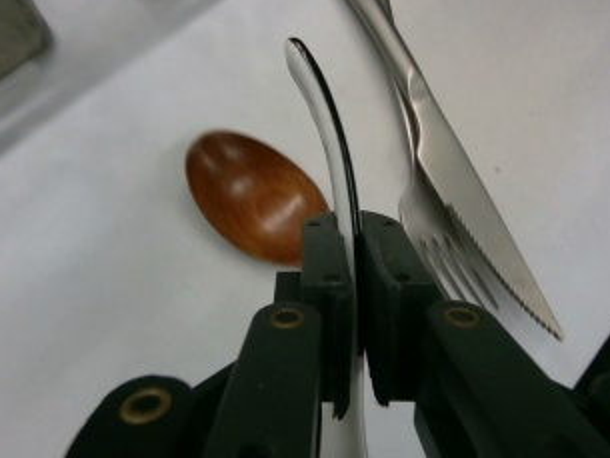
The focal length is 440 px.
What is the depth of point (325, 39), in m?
0.20
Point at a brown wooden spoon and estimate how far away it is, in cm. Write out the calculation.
Position in the image: (257, 195)
Edges: (226, 237), (273, 151)
Size in the image = √((273 - 226)² + (237 - 151)²) = 98 px
Actual size ≈ 3.9 cm
Distance from the camera = focal length · actual size / size in the image = 440 · 3.9 / 98 = 17.5 cm
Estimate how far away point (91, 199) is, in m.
0.17
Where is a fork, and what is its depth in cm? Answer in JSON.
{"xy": [437, 233], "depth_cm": 19.2}
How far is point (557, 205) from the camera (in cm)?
21.1
